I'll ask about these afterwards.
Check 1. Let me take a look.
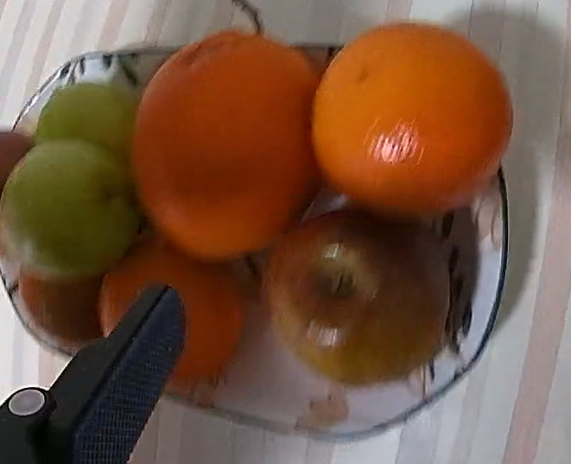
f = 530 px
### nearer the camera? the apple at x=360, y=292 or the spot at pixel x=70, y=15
The apple at x=360, y=292

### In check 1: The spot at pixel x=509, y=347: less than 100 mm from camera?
Nope

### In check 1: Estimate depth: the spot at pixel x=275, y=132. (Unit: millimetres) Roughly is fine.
About 169 mm

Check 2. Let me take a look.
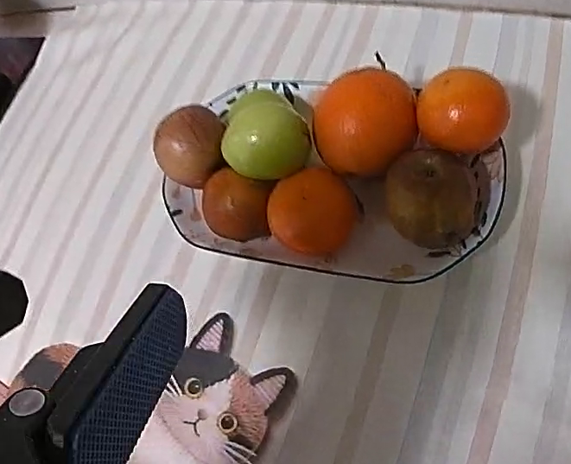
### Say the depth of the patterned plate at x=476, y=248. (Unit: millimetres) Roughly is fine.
About 331 mm

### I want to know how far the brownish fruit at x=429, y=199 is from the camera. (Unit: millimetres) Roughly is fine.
About 321 mm

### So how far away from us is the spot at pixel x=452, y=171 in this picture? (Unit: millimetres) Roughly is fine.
About 322 mm

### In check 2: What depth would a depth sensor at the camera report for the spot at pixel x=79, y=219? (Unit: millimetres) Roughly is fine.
About 502 mm

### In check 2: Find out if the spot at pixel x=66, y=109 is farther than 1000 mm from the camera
Nope

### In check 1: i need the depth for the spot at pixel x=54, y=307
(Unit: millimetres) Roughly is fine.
About 223 mm

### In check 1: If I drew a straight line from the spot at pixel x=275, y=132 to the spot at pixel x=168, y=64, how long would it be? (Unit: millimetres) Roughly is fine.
About 51 mm

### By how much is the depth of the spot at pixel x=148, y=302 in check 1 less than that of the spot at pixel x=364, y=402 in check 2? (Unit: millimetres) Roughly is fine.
238 mm

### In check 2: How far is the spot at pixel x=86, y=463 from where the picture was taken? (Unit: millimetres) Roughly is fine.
About 79 mm

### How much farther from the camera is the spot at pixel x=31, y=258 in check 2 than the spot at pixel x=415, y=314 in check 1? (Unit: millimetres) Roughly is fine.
346 mm

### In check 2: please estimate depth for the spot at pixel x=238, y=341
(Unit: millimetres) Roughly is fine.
About 396 mm

